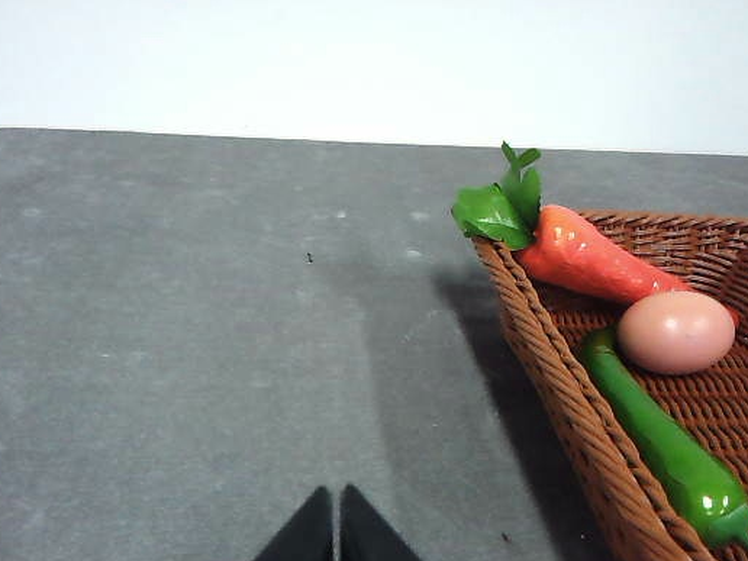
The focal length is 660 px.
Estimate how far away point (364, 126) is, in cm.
72.2
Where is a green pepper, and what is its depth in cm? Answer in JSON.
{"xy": [708, 496], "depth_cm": 24.2}
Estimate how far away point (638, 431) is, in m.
0.272
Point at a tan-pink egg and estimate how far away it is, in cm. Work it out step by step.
Location: (671, 331)
Edge pixels: (676, 292), (676, 373)
Size in pixels = 373 - 292 = 81 px
Real size ~ 4.3 cm
Distance = focal length * real size / size in pixels = 660 * 4.3 / 81 = 35.0 cm
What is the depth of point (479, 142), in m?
0.742
